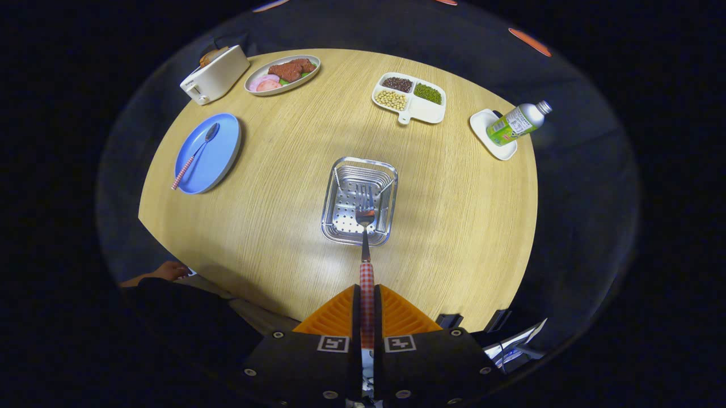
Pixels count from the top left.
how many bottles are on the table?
There is one bottle.

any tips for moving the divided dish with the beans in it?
Keep it level so nothing spills.

Guess how far the blue plate at (218,158) is from the lens. In centimetres, please. A rough figure will do. Return JSON.
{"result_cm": 27}

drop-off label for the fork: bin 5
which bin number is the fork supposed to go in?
The fork should go in bin 5.

What depth does the camera see the spot at (340,221) at? In centimetres, please. A rough figure will do. Return JSON.
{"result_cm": 28}

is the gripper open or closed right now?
Closed, gripping the fork handle.

